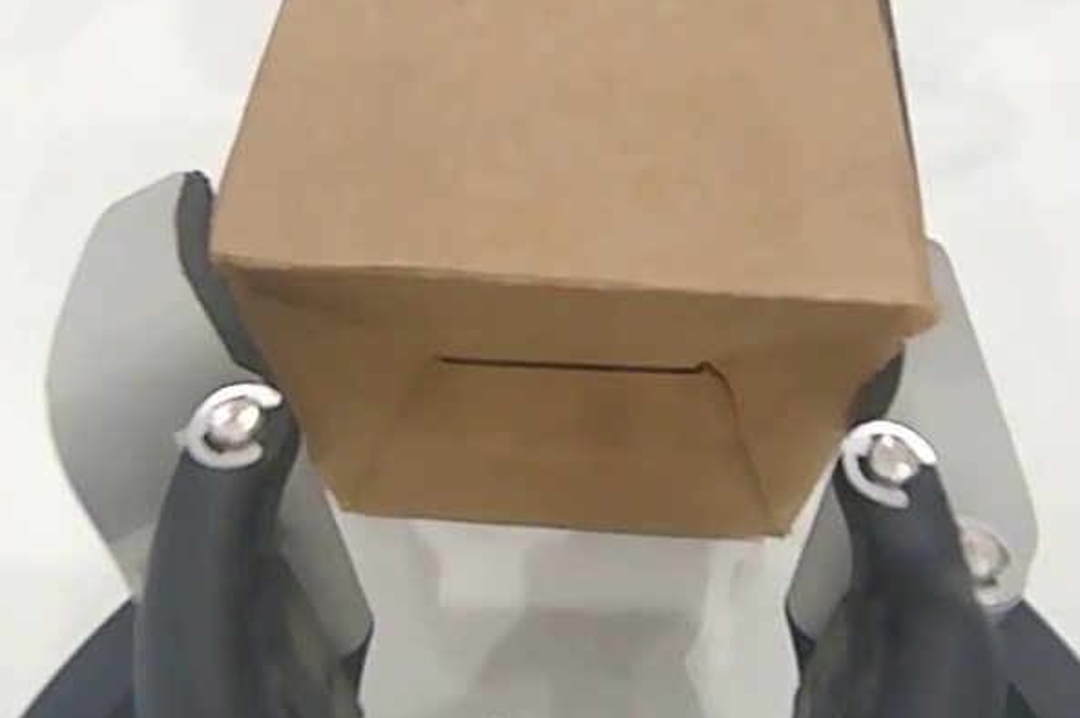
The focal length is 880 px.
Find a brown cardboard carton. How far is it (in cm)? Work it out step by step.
Location: (566, 210)
Edge pixels: (235, 142), (915, 194)
Size in pixels = sqrt((915 - 235)^2 + (194 - 142)^2) = 682 px
Real size ≈ 7.8 cm
Depth = focal length * real size / size in pixels = 880 * 7.8 / 682 = 10.1 cm
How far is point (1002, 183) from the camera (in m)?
0.21
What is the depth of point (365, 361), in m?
0.11
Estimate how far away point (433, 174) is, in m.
0.10
